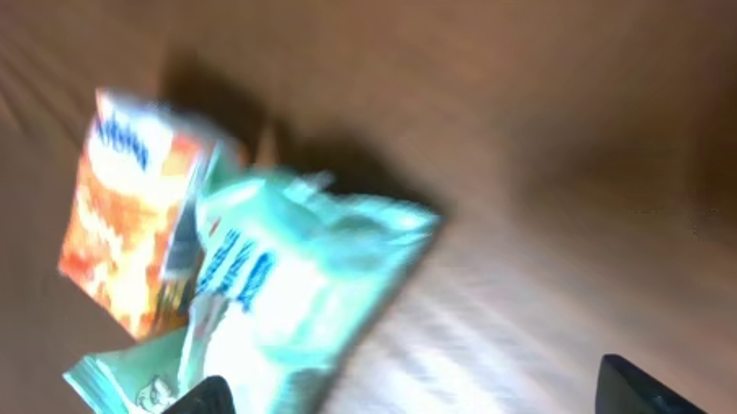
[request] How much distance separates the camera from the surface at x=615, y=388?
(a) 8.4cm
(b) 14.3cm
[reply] a
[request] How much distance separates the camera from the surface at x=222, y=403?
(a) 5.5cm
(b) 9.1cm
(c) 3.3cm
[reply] b
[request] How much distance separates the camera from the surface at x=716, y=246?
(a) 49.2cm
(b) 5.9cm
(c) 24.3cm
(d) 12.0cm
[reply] d
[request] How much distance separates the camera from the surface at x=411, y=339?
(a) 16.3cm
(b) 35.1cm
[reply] a
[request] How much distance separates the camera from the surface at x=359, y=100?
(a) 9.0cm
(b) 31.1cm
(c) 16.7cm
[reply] c
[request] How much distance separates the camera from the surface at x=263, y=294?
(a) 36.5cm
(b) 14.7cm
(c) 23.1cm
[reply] b
